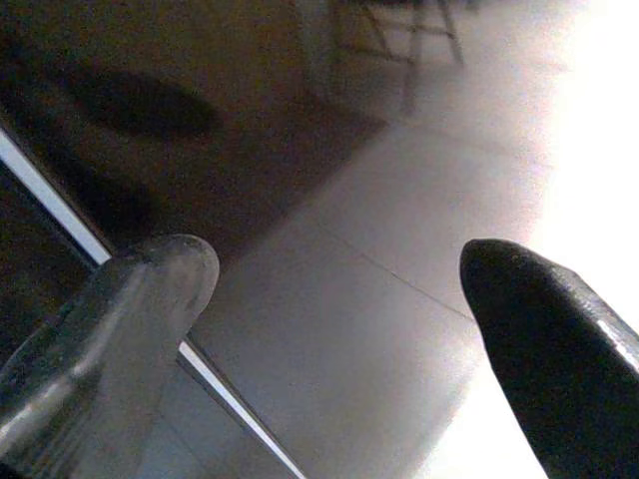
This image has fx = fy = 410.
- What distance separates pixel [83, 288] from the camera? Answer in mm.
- ~64 mm
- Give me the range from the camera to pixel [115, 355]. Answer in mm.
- ~64 mm
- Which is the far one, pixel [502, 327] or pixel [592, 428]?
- Pixel [502, 327]
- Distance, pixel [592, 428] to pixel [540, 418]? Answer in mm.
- ~10 mm
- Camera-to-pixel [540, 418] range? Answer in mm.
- ~72 mm
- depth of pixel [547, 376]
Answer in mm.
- ~71 mm
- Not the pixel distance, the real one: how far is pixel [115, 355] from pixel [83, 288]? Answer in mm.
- ~12 mm
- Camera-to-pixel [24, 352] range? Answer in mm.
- ~56 mm
